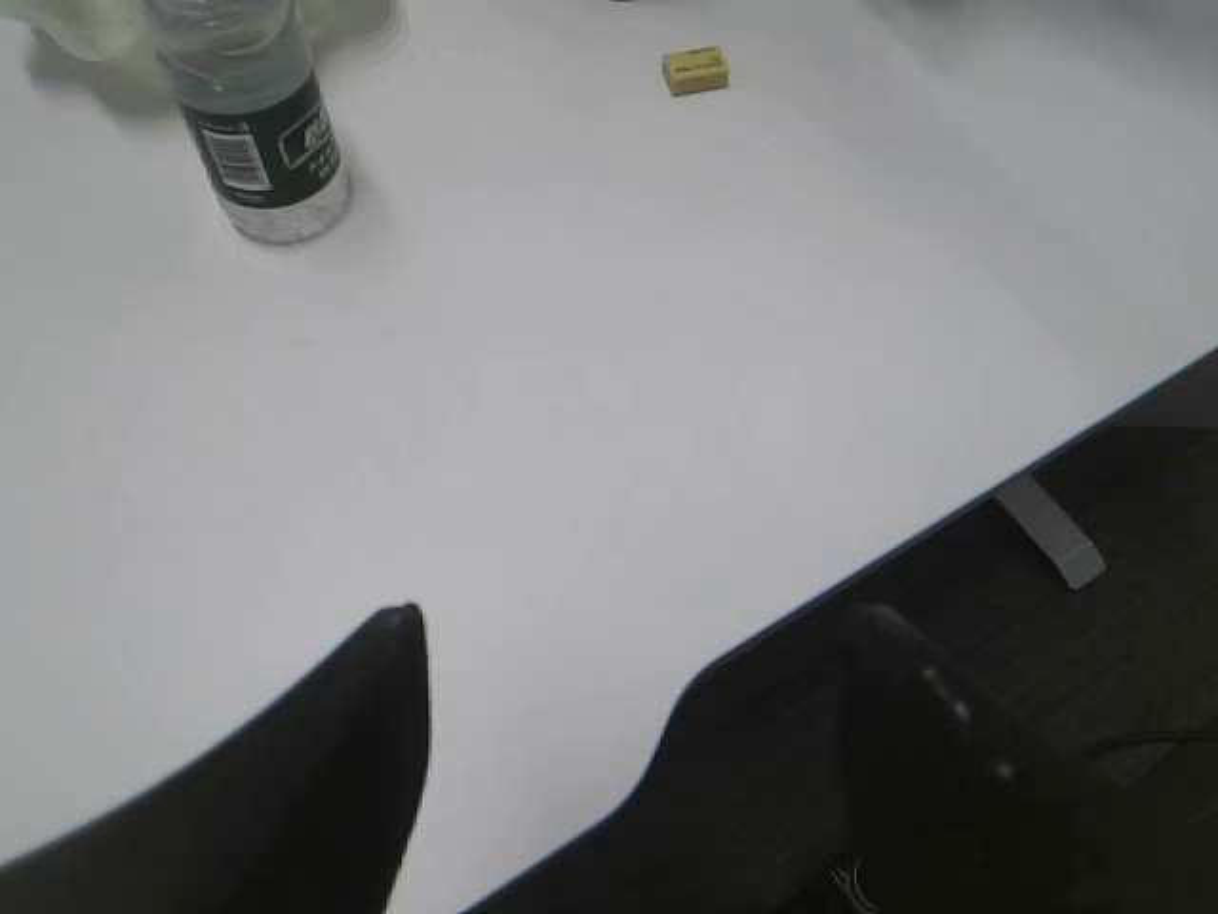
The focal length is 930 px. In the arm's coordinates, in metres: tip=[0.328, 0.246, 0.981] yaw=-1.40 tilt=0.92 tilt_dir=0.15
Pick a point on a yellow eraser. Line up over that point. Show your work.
Yellow eraser: pixel (691, 71)
Where the gripper would land: (595, 878)
Offset right in the image ≈ 0.044 m
Offset up in the image ≈ 0.383 m
Image right, in the arm's axes = (cos(yaw), sin(yaw)) = (cos(-1.40), sin(-1.40)) = (0.170, -0.985)
Image up, in the arm's axes = (-sin(yaw), cos(yaw)) = (0.985, 0.170)
Move = offset right × image right + offset up × image up = 0.044 × (0.170, -0.985) + 0.383 × (0.985, 0.170) = (0.385, 0.022) m
New position = tip + move = (0.328, 0.246) + (0.385, 0.022) = (0.713, 0.268) m
Distance to move = √(0.385² + 0.022²) = 0.386 m
Lined up before the move (within 0.02 m)? 0.386 ≥ 0.02, so no
